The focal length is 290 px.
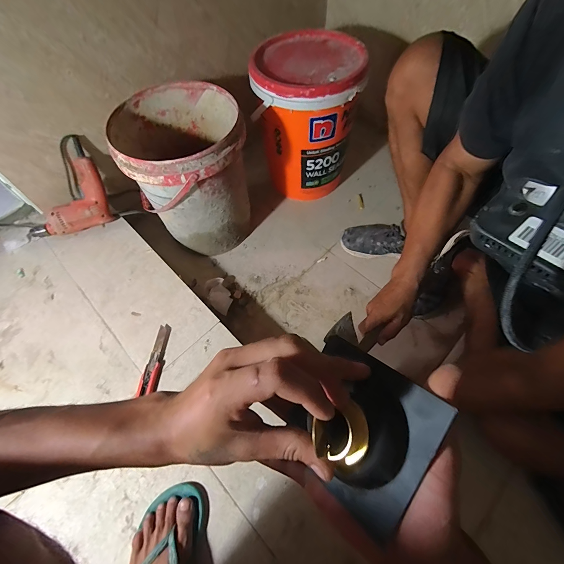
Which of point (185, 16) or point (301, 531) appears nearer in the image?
point (301, 531)

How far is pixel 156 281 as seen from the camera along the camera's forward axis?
74.4 cm

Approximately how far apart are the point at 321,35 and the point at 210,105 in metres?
0.38

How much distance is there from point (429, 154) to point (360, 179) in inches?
18.13

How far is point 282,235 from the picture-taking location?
37.54 inches

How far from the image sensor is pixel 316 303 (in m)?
0.83

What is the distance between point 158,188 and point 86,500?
25.07 inches

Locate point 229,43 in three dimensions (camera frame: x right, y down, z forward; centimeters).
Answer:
(-16.3, -74.7, 90.0)

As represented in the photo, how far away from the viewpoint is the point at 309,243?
0.93 m

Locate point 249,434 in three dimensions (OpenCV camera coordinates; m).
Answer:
(-0.021, 0.097, 0.184)

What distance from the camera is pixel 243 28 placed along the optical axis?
0.90m

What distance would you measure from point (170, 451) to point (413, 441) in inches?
6.45

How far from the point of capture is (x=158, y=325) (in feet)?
2.21

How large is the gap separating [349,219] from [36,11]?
88.7 cm

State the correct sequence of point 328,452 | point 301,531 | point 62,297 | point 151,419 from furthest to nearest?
point 62,297
point 301,531
point 151,419
point 328,452

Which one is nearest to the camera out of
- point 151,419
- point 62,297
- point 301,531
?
point 151,419

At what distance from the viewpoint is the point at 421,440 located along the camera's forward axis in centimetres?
17.6

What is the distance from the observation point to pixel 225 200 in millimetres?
756

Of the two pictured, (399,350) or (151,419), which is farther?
(399,350)

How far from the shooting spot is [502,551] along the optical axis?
48.4 centimetres

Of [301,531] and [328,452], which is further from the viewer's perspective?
[301,531]

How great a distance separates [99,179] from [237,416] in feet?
2.84

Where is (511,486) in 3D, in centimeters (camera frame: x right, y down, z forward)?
(40.8, 36.4, 51.2)
